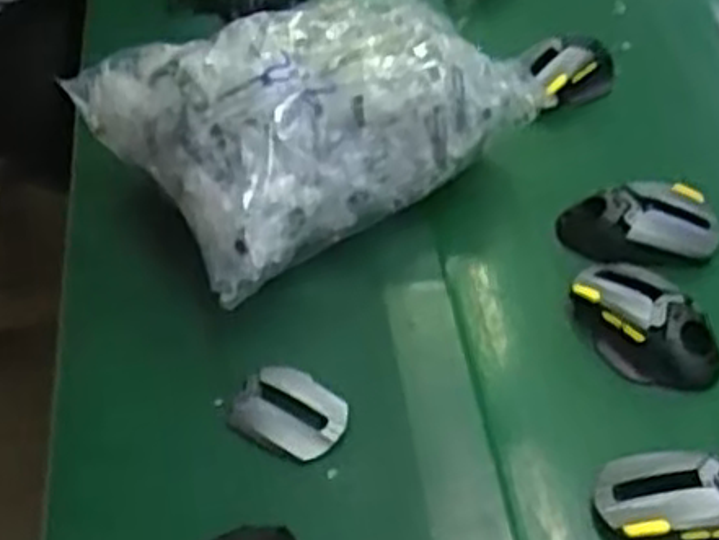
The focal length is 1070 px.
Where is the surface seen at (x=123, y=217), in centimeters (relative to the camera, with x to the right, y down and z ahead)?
(-19.3, -4.3, 86.5)

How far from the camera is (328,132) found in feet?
2.608

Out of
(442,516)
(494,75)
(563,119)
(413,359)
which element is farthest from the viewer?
(563,119)

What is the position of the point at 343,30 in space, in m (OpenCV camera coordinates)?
(-0.013, -0.194, 0.868)

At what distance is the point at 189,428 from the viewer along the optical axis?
2.462 ft

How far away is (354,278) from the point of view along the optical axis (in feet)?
2.747

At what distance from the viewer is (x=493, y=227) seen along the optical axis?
90.2 centimetres

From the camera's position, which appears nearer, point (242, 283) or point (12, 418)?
point (242, 283)

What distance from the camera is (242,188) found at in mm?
757

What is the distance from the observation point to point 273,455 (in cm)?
72.8

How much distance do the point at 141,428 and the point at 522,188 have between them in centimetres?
36.9

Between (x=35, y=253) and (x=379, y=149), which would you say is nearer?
(x=379, y=149)

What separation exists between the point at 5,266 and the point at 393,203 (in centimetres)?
95.5

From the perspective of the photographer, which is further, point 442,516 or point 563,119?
point 563,119

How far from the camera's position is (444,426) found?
723mm

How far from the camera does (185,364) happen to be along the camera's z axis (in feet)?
2.597

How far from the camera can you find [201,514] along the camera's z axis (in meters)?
0.702

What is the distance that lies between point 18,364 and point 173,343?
868mm

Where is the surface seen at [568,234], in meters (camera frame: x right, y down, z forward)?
(0.161, -0.028, 0.851)

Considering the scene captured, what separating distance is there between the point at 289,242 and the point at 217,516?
7.86 inches

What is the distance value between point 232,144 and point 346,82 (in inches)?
3.91

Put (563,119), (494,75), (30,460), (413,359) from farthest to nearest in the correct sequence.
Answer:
(30,460), (563,119), (494,75), (413,359)

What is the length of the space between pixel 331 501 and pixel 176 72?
34.5 cm
